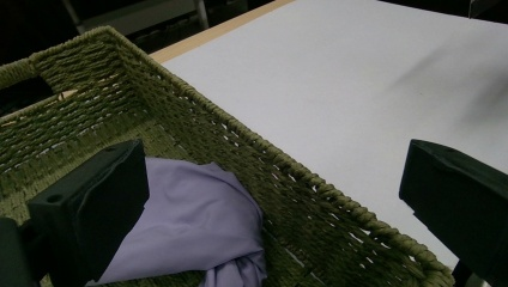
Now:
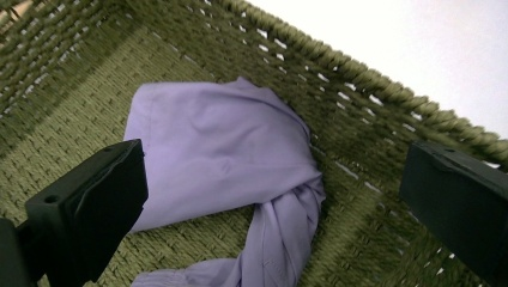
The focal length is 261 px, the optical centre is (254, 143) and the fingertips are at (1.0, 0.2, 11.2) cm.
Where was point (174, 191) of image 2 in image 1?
[131, 246]
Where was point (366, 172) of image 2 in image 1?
[309, 260]
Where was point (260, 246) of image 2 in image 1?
out of view
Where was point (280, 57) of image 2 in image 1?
[236, 145]
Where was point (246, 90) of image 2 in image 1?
[214, 171]
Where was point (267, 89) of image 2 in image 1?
[231, 172]
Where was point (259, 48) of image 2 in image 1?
[223, 137]
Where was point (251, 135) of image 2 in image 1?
[209, 207]
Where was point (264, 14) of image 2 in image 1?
[224, 113]
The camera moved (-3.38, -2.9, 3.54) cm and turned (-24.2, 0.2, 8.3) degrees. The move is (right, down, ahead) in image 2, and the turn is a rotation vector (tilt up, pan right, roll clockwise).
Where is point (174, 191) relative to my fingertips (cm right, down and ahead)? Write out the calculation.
In image 1: (131, 246)
Lens distortion: small
Corrected for the turn = (131, 246) rotated by (24.2, -0.2, -8.3) degrees = (147, 146)
Shift in y = 146 − 191 = -45 px
Pixels from centre = 146 − 143 = 3 px
Depth = (focal length × move down − pixels from centre × move ahead) ÷ shift = (261 × (-2.9) − 3 × 3.54) ÷ (-45) = (-756.9 − 10.62) ÷ (-45) = -767.52 ÷ (-45) = 17.1 cm
Right of the camera = (x − centre x) × depth ÷ focal length = (174 − 254) × 17.1 ÷ 261 = -5.2 cm
Down from the camera = (y − centre y) × depth ÷ focal length = (191 − 143) × 17.1 ÷ 261 = 3.1 cm
Offset = (right, down, depth) − fingertips = (-5.2, 3.1, 17.1) − (1.0, 0.2, 11.2) = (-6.2, 2.9, 5.9) cm
Is that point where the fingertips would close? no
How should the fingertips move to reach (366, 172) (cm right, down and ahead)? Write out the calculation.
In image 1: (309, 260)
Lens distortion: small
Corrected for the turn = (309, 260) rotated by (24.2, -0.2, -8.3) degrees = (311, 135)
Shift in x = 311 − 366 = -55 px
Pixels from centre = 311 − 254 = 57 px
Depth = (focal length × move right − pixels from centre × move ahead) ÷ shift = (261 × (-3.38) − 57 × 3.54) ÷ (-55) = (-882.18 − 201.78) ÷ (-55) = -1083.96 ÷ (-55) = 19.7 cm
Right of the camera = (x − centre x) × depth ÷ focal length = (366 − 254) × 19.7 ÷ 261 = 8.5 cm
Down from the camera = (y − centre y) × depth ÷ focal length = (172 − 143) × 19.7 ÷ 261 = 2.2 cm
Offset = (right, down, depth) − fingertips = (8.5, 2.2, 19.7) − (1.0, 0.2, 11.2) = (7.5, 2.0, 8.5) cm
Is that point where the fingertips would close? no
